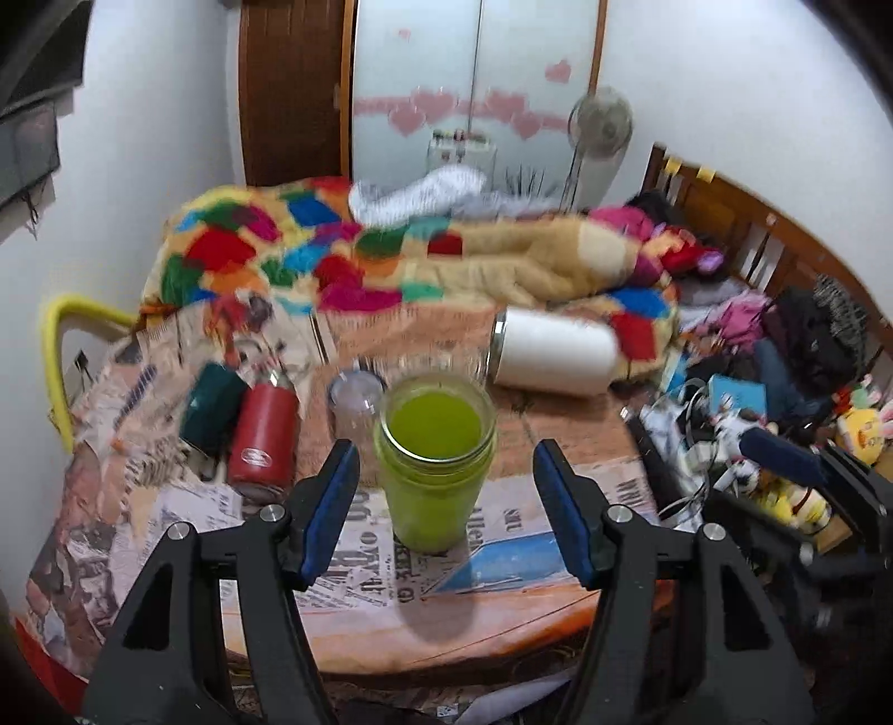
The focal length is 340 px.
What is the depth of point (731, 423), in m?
0.52
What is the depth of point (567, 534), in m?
0.08
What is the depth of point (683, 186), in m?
1.08
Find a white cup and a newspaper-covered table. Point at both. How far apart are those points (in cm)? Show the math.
White cup: pixel (553, 350), depth ≈ 33.8 cm
Newspaper-covered table: pixel (501, 592), depth ≈ 23.7 cm
Offset across the image ≈ 21.4 cm
Depth offset = 33.8 - 23.7 = 10.1 cm
Total distance = √(offset across the image² + depth offset²) = √(21.4² + 10.1²) = 23.7 cm
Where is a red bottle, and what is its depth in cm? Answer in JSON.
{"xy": [264, 435], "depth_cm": 26.8}
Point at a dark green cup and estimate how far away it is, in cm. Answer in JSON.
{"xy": [212, 406], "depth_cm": 27.9}
